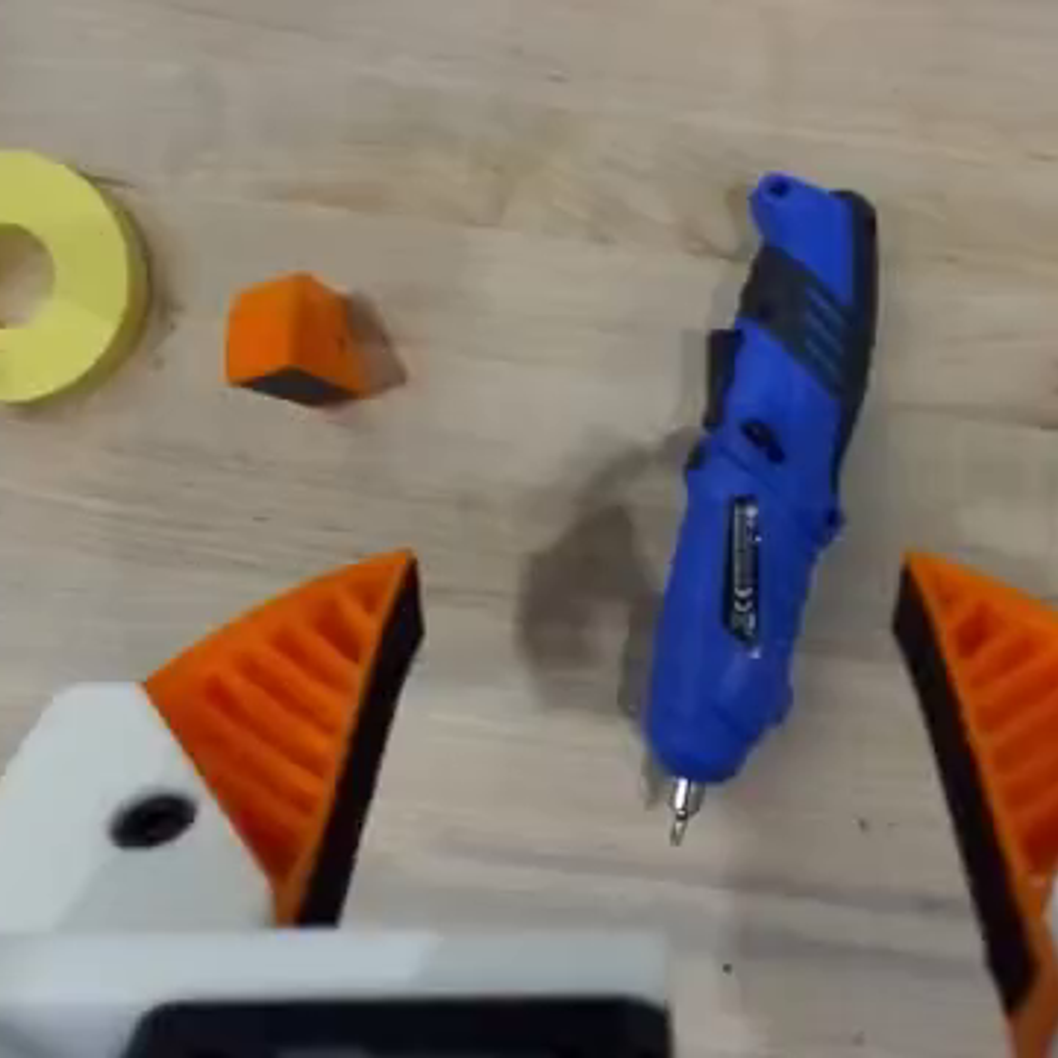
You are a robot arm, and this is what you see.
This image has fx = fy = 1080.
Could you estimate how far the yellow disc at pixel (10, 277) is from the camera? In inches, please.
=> Its depth is about 15.4 in.
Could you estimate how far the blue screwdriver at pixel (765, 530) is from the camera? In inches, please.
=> Its depth is about 13.8 in.
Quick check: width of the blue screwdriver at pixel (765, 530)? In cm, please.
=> 5.3 cm or so.
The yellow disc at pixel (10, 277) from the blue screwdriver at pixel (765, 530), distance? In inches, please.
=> approx 11.4 in
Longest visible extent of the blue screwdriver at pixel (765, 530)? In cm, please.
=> Around 20.2 cm long.
